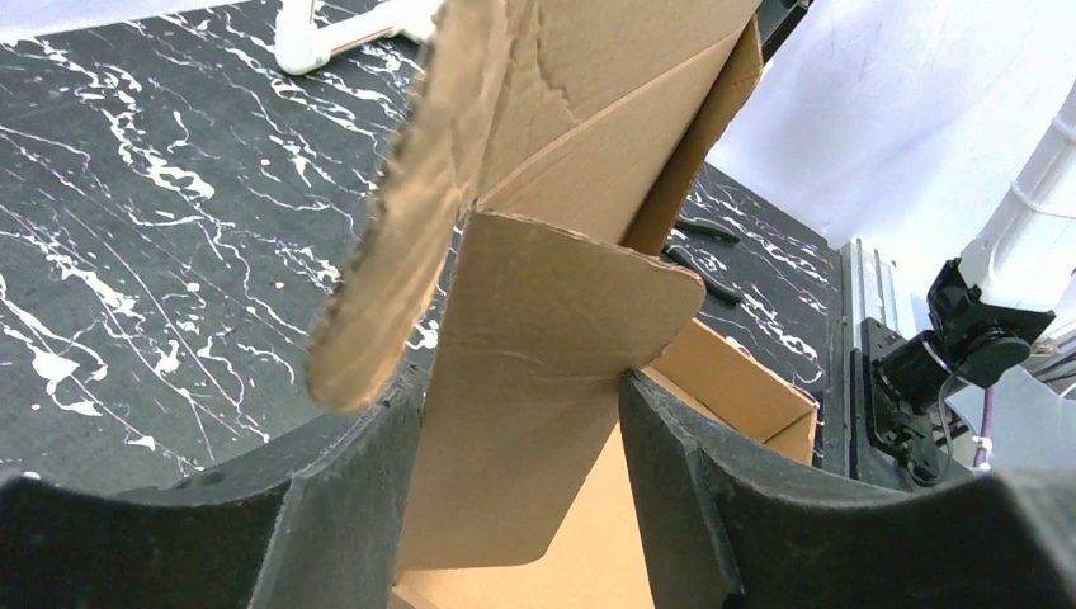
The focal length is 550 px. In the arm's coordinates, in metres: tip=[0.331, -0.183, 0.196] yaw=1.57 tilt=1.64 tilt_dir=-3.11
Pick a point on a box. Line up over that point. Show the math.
Box: at (517, 500)
Spot straight below the gripper: (519, 374)
Offset right in the image ≈ 0.016 m
Offset up in the image ≈ -0.016 m
Image right, in the arm's axes = (cos(yaw), sin(yaw)) = (cos(1.57), sin(1.57)) = (0.001, 1.000)
Image up, in the arm's axes = (-sin(yaw), cos(yaw)) = (-1.000, 0.001)
Move = offset right · image right + offset up · image up = 0.016 · (0.001, 1.000) + (-0.016) · (-1.000, 0.001) = (0.016, 0.016) m
Goal = tip + move = (0.331, -0.183) + (0.016, 0.016) = (0.347, -0.167) m
Distance to move = √(0.016² + 0.016²) = 0.023 m
Lined up already (within 0.02 m)? 0.023 ≥ 0.02, so no
